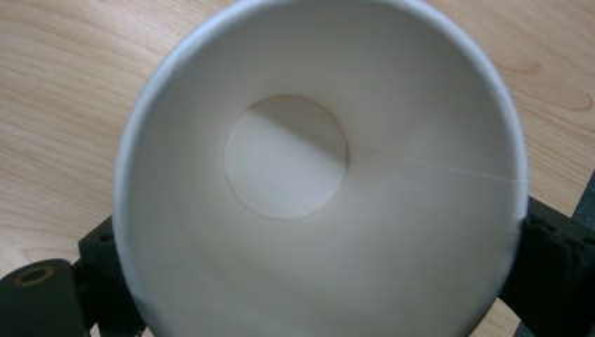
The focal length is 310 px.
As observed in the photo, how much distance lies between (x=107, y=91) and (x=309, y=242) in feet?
0.424

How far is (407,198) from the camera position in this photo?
9.6 cm

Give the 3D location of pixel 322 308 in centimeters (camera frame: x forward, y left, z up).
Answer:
(8.5, -0.7, -3.9)

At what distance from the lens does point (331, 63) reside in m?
0.089

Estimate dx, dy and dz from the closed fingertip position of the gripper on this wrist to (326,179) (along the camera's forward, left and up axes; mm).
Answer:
(29, -5, 2)

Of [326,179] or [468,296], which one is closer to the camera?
[468,296]

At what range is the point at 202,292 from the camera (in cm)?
7.2

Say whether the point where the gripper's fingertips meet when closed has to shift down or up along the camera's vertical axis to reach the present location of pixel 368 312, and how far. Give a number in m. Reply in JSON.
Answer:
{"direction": "down", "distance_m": 0.032}

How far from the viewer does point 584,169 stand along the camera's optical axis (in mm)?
190

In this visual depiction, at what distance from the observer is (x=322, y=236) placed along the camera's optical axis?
118 mm

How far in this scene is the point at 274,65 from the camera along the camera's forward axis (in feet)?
0.290

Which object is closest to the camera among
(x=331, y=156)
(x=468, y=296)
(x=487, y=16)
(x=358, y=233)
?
(x=468, y=296)

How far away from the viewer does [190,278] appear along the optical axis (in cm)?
7.1

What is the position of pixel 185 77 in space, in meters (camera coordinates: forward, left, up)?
(0.058, 0.021, 0.017)

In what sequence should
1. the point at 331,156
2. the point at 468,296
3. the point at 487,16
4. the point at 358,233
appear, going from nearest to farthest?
the point at 468,296 < the point at 358,233 < the point at 331,156 < the point at 487,16

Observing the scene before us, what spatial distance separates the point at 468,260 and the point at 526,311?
1.5cm

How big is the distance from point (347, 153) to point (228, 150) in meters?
0.053

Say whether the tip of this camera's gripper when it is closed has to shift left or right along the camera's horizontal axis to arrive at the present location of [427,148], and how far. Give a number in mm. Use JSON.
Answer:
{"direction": "right", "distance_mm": 28}

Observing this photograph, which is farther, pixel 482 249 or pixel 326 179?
pixel 326 179

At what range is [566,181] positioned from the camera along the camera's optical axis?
188 millimetres

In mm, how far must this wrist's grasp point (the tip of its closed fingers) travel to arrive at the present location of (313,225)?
25

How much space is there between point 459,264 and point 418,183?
0.084 feet

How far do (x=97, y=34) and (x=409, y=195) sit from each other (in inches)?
6.64

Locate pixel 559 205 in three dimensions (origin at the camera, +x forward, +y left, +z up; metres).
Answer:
(0.188, -0.163, -0.023)

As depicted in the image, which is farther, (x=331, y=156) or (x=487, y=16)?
(x=487, y=16)

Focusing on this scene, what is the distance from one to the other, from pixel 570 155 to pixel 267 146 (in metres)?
0.190

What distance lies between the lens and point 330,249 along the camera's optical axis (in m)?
0.108
